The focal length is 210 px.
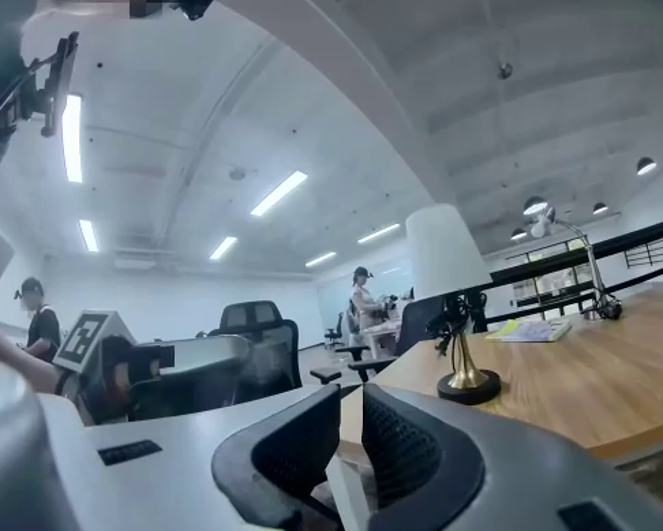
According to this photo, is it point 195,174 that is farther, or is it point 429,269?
point 195,174

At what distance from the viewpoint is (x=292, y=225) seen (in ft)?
17.79

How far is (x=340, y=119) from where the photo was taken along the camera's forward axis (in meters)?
2.71

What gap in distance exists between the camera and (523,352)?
40.1 cm

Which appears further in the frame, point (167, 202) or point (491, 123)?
point (167, 202)

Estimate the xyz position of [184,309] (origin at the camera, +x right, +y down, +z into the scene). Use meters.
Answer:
(-3.779, 1.045, 4.683)

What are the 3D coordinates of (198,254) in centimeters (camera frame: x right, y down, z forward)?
(-364.1, -34.6, 522.0)

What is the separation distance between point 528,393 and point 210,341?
482 mm

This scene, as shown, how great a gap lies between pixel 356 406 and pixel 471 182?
17.230 ft

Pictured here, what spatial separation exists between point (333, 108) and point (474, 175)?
3338 millimetres

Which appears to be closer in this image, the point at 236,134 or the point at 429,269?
the point at 429,269

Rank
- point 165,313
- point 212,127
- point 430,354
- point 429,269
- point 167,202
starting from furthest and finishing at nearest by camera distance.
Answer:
point 165,313, point 167,202, point 212,127, point 430,354, point 429,269

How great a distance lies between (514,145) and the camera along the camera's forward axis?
2870 millimetres

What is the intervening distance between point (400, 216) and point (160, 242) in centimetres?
608.7

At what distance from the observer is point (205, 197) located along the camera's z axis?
11.812ft

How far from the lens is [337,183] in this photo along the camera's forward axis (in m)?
4.20

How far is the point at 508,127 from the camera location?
8.455 ft

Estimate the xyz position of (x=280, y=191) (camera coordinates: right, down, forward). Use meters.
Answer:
(-0.746, -1.070, 2.922)

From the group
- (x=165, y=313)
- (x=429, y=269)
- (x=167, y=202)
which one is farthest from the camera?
(x=165, y=313)

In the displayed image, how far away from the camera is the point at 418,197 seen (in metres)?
4.89

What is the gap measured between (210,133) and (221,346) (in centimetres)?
317.4

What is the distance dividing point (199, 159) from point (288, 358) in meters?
3.06

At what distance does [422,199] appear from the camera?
16.223ft
